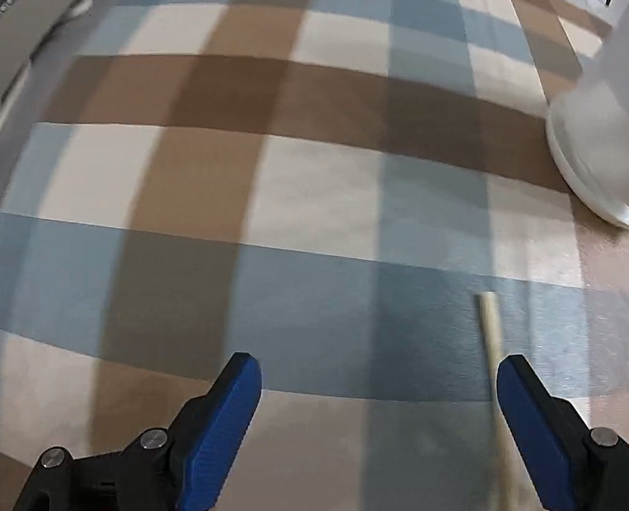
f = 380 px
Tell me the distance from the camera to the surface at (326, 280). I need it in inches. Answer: The range from the camera to the surface at (326, 280) is 6.8 in.
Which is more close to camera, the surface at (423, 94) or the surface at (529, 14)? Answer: For the surface at (423, 94) versus the surface at (529, 14), closer to the camera is the surface at (423, 94).
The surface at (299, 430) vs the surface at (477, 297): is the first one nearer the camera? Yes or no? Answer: yes
